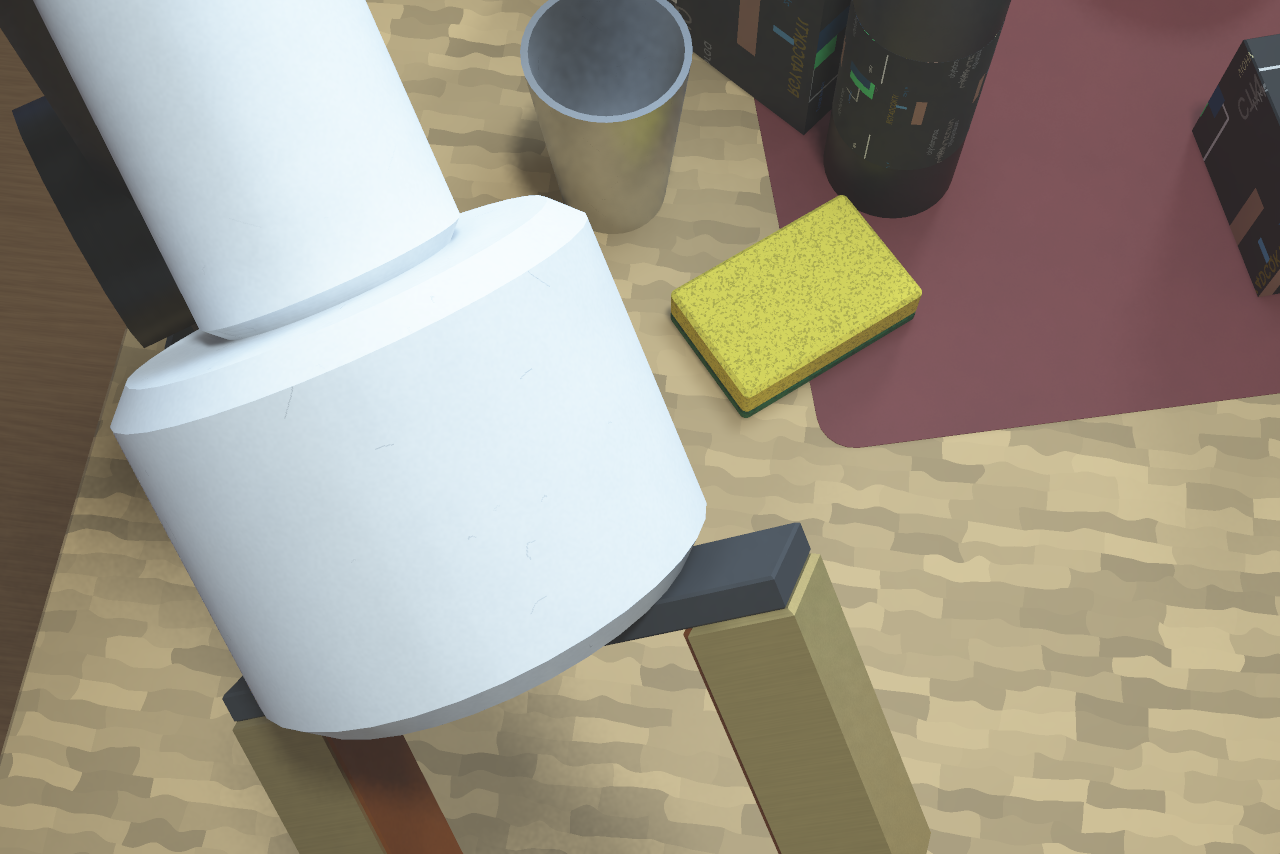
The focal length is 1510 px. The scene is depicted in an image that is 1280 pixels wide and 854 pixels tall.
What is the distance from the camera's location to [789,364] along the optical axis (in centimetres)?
63.0

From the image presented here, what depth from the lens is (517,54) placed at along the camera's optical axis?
723 mm

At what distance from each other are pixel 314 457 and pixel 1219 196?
575 millimetres

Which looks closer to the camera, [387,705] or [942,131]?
[387,705]

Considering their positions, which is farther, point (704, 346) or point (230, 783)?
point (704, 346)

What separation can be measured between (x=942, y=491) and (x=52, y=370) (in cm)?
126.4

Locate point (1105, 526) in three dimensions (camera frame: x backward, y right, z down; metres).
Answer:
(-0.627, 0.193, 0.041)

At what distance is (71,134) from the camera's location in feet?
1.415

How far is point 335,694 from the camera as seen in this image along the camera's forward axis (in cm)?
22.6

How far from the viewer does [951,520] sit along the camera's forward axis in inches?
24.75

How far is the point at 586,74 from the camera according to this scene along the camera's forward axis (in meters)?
0.653

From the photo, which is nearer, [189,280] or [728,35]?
[189,280]

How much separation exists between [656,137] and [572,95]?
65 mm

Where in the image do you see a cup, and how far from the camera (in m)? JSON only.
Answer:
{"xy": [609, 80], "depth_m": 0.660}

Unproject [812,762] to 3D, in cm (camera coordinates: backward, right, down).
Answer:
(-24.3, 2.8, 5.4)

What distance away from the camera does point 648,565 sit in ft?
0.763

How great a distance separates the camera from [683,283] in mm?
674

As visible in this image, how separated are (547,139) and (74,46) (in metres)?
0.416
